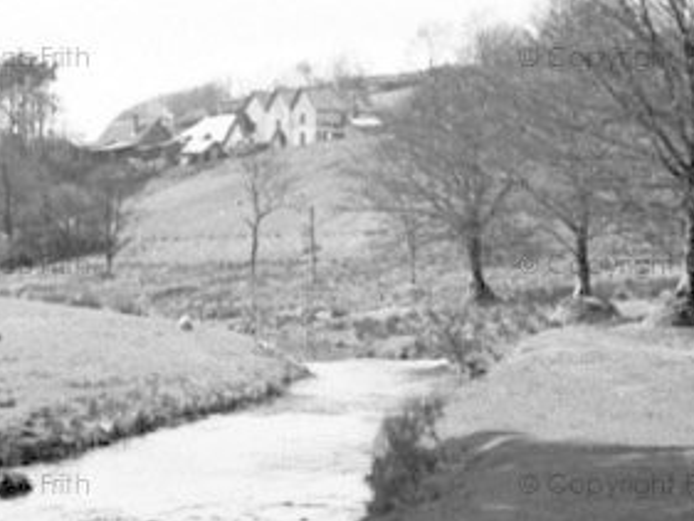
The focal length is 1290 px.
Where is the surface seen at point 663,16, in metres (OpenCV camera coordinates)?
(11.32, -8.75, 46.18)

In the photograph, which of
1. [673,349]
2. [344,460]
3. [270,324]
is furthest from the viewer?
[270,324]

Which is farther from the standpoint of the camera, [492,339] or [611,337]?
[492,339]

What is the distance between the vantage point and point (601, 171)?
47.8 meters

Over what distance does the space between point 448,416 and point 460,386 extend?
6.69 m

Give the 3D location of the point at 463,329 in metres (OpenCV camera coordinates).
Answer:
(4.87, 2.90, 54.09)

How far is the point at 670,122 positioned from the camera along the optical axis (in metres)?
44.6

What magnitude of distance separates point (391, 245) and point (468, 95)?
1516cm

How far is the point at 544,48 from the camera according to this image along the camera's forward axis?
52.1 metres

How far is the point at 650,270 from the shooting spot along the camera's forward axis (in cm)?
6808

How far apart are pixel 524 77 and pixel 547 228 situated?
285 inches

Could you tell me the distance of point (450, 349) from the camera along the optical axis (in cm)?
4525

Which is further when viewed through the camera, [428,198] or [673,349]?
[428,198]

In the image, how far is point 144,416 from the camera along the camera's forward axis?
36.1 m

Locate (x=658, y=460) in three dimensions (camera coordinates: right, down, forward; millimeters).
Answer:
(5205, 3346, 21561)

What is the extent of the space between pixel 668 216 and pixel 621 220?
3278mm

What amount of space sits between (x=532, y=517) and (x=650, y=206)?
3100cm

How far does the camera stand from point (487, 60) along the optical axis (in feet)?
230

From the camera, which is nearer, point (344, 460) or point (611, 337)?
point (344, 460)

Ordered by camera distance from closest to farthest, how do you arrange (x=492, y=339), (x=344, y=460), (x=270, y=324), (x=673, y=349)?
(x=344, y=460)
(x=673, y=349)
(x=492, y=339)
(x=270, y=324)

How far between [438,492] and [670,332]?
2116cm

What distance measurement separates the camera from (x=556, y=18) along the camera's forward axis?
54.4 m

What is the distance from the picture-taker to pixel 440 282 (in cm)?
7257
